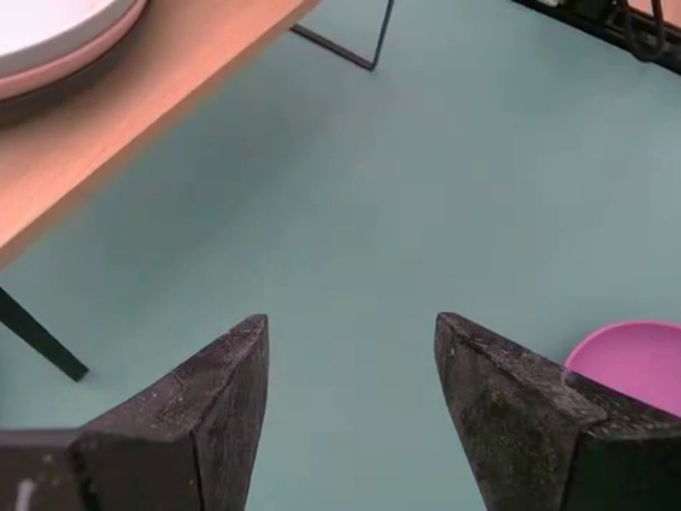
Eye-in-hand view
<question>Identify the one closer to the camera: point [382, 324] or point [183, 383].</question>
<answer>point [183, 383]</answer>
<question>Any idea how far point [192, 193] is from point [39, 267]?</question>
<answer>roughly 12.8 cm</answer>
<question>Estimate how far from the lens point [283, 232] is.</question>
<answer>roughly 37.4 cm</answer>
<question>Please tell me the depth of point [234, 260] as seen from the camera.</question>
<answer>roughly 35.5 cm</answer>
<question>Would you say point [224, 186] sits under 80 cm away from the camera?</question>
<answer>yep</answer>
